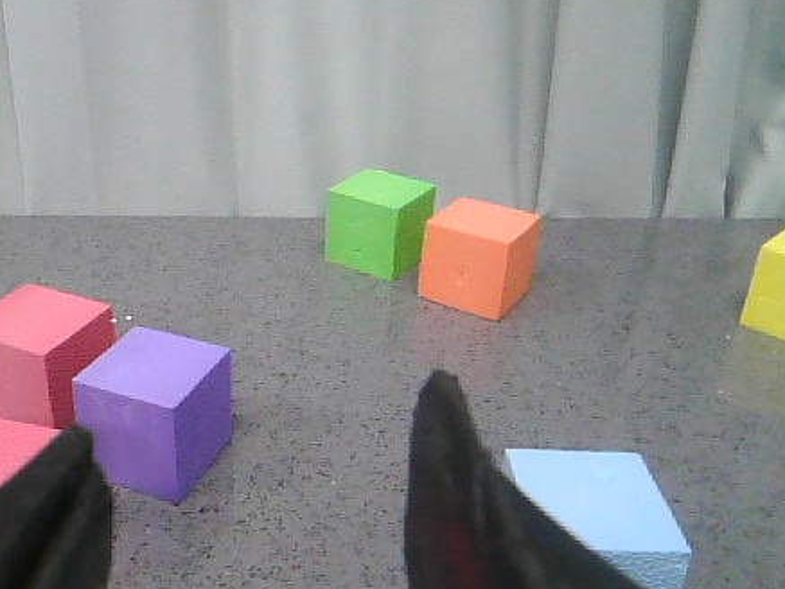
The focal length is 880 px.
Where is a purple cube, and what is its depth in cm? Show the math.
Pixel: (155, 397)
Endpoints: (131, 487), (171, 334)
Apparent size = sqrt((171 - 131)^2 + (487 - 334)^2) = 158 px
Real size ≈ 8.3 cm
Depth = focal length * real size / apparent size = 880 * 8.3 / 158 = 46.2 cm
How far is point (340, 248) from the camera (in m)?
0.687
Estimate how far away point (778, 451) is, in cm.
48.9
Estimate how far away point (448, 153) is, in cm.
75.0
